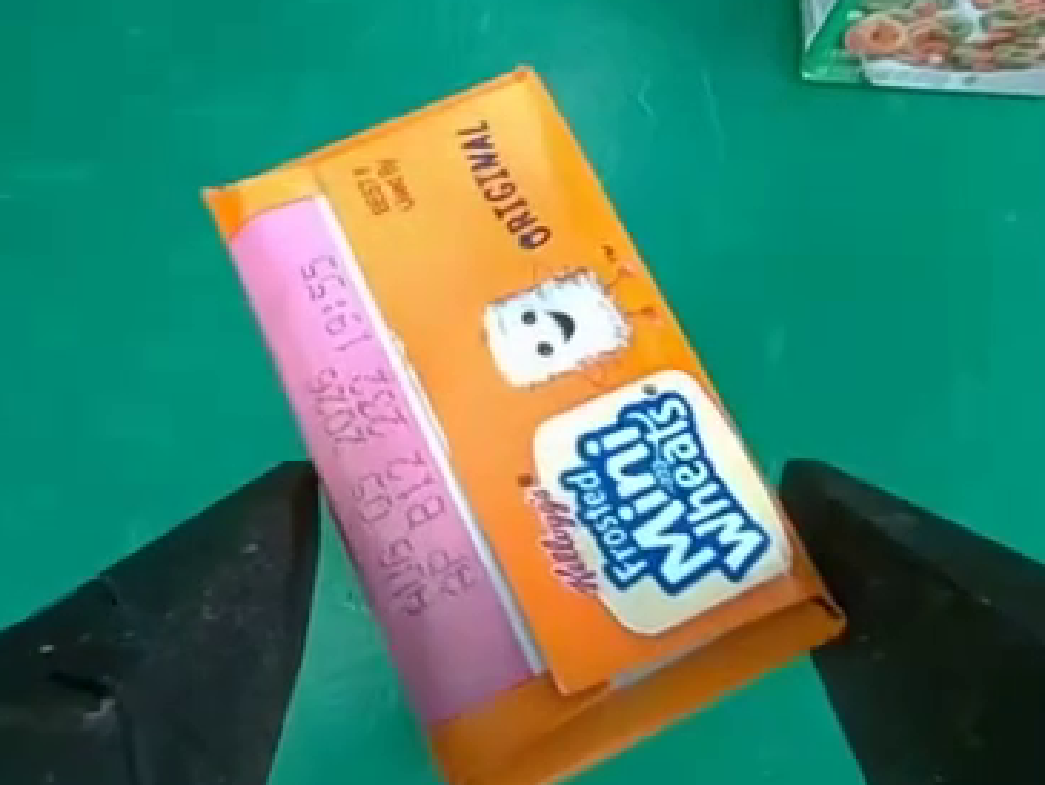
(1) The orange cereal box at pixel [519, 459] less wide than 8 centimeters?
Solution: yes
